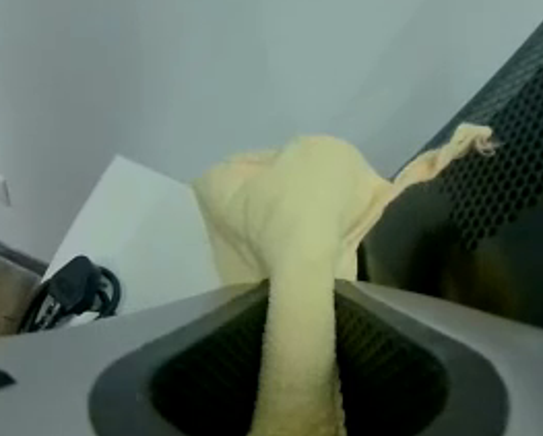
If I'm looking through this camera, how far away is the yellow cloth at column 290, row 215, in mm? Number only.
115

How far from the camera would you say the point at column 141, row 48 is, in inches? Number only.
12.4

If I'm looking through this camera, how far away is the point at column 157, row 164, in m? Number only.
0.441

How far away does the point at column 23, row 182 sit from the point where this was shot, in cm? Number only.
52.7

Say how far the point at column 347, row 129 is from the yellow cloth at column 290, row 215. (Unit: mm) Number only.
295

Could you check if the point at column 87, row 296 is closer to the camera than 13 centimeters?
no

